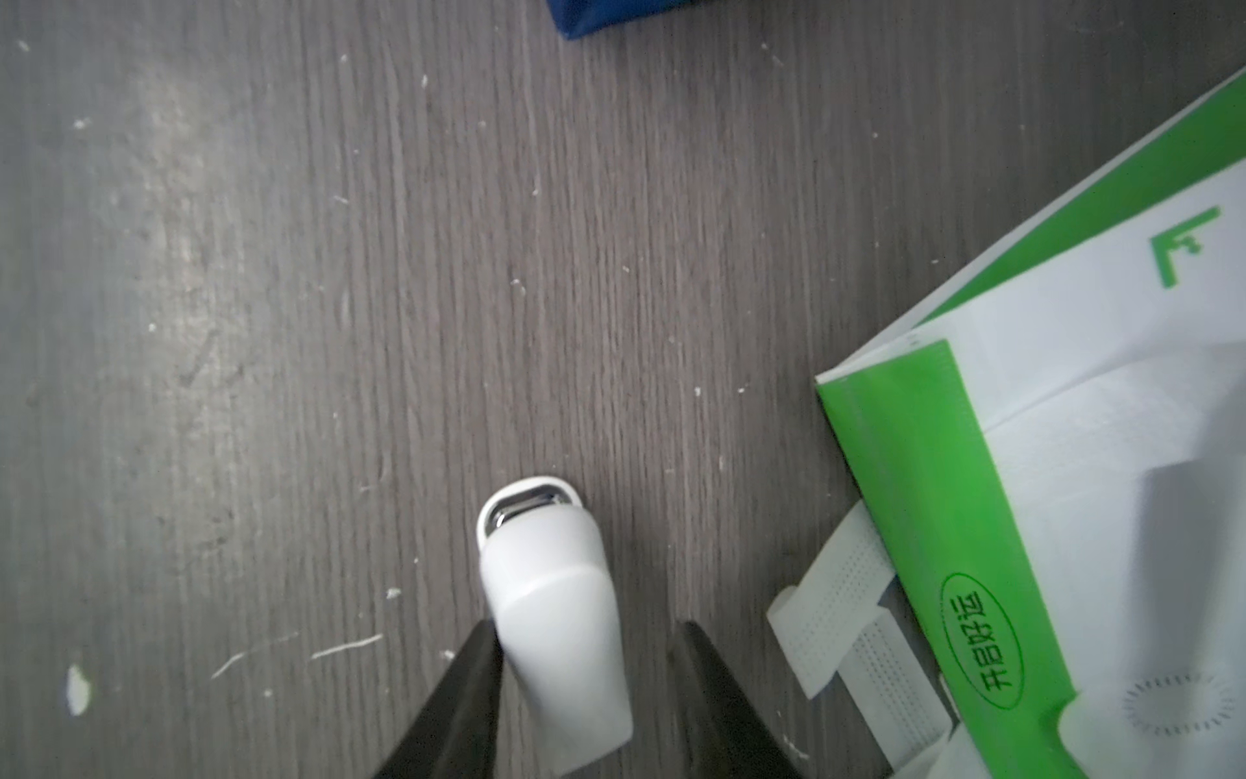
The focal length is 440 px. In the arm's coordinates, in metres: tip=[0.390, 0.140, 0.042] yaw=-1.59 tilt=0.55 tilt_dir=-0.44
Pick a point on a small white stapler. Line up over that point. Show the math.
Small white stapler: at (553, 607)
Spot straight below the gripper: (603, 641)
Error right in the picture ≈ -0.013 m
Error up in the picture ≈ 0.014 m
Picture right, in the arm's axes = (cos(yaw), sin(yaw)) = (cos(-1.59), sin(-1.59)) = (-0.019, -1.000)
Picture up, in the arm's axes = (-sin(yaw), cos(yaw)) = (1.000, -0.019)
Move = error right * picture right + error up * picture up = -0.013 * (-0.019, -1.000) + 0.014 * (1.000, -0.019) = (0.014, 0.013) m
Target = tip + move = (0.390, 0.140) + (0.014, 0.013) = (0.404, 0.153) m
Length of the move = sqrt(0.014^2 + 0.013^2) = 0.019 m
Lined up already (within 0.02 m)? 0.019 < 0.02, so yes
